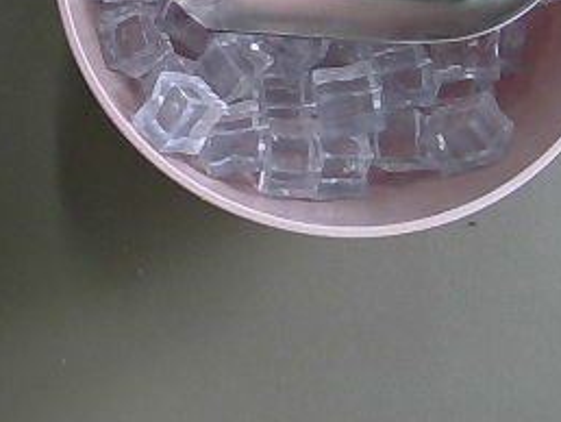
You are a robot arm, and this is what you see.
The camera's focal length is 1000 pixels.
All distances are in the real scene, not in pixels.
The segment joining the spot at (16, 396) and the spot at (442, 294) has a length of 0.183 meters.
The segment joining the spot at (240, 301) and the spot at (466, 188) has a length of 0.113 meters.
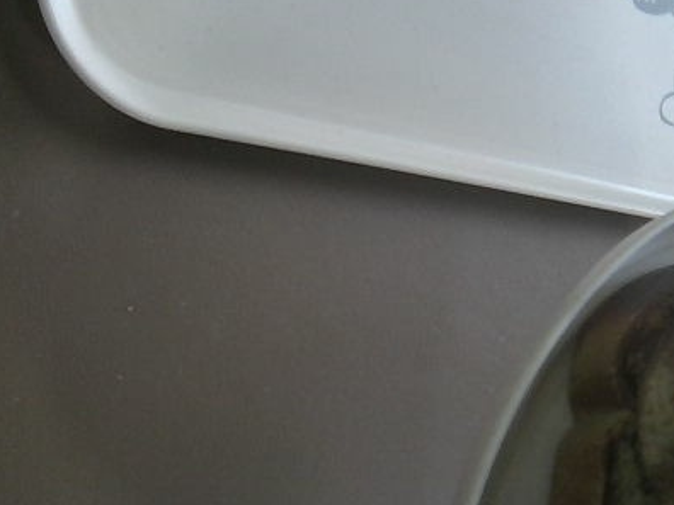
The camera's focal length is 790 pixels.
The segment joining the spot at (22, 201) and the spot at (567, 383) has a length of 0.132 meters.
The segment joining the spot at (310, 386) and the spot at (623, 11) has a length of 0.169 meters.
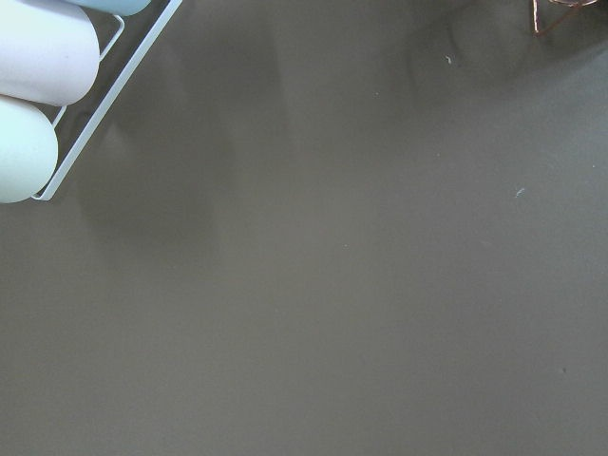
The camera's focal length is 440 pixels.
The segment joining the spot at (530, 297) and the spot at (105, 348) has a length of 0.389 meters.
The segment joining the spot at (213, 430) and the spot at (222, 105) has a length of 0.295 meters.
